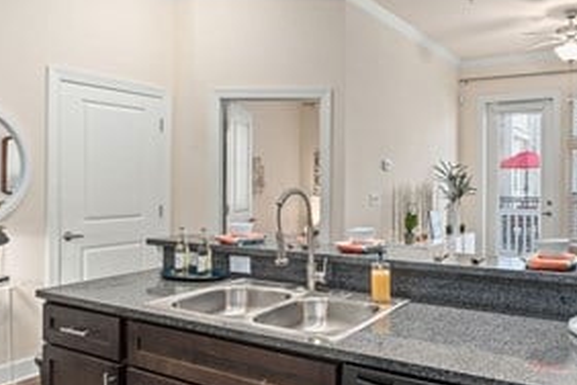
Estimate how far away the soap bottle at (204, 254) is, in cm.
238.5
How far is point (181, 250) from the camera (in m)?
2.400
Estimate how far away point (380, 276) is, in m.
1.949
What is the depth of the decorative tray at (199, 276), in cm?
233.6
